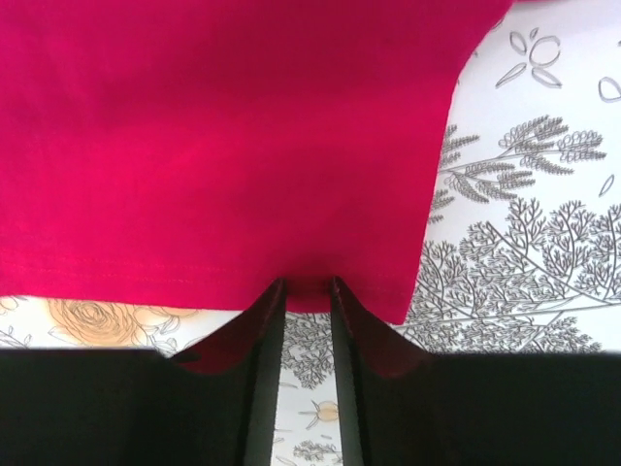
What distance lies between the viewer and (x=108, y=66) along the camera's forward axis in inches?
4.44

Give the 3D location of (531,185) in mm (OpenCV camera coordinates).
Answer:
(75, -17, 128)

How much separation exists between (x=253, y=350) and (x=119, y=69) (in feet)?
0.305

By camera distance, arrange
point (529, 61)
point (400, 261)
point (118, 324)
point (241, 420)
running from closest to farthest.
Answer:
point (241, 420)
point (529, 61)
point (400, 261)
point (118, 324)

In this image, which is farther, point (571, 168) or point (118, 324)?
point (118, 324)

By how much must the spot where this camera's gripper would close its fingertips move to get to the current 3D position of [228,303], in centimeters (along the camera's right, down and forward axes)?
(-3.2, 0.8, 0.6)

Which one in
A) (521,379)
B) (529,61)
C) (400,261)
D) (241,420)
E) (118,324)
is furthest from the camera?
(118,324)

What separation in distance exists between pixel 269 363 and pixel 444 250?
83 mm

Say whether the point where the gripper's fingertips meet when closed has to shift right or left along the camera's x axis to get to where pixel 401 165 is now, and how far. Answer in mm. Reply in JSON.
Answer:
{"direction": "right", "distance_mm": 31}

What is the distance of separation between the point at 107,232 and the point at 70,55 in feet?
0.197

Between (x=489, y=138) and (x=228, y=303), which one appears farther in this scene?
(x=228, y=303)

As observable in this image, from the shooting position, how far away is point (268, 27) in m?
0.105

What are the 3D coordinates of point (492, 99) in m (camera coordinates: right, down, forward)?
(0.056, -0.042, 0.116)

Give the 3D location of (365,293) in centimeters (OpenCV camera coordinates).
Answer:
(2.1, 2.2, 14.9)

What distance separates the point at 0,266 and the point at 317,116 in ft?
0.461

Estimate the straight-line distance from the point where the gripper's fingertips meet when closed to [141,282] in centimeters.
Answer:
6.7

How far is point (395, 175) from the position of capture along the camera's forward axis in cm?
12.5

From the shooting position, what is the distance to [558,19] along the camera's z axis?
10.5 centimetres

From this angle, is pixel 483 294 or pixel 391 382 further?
pixel 483 294

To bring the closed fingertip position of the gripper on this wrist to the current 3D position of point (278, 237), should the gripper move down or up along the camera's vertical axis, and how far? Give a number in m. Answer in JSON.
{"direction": "up", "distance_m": 0.019}

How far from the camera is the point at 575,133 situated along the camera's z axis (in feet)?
0.391

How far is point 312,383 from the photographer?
0.180 metres

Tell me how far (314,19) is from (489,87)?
56 millimetres

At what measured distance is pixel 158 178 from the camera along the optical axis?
0.428 feet

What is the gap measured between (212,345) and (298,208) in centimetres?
6.3

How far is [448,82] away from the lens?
112mm

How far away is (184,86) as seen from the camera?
0.378ft
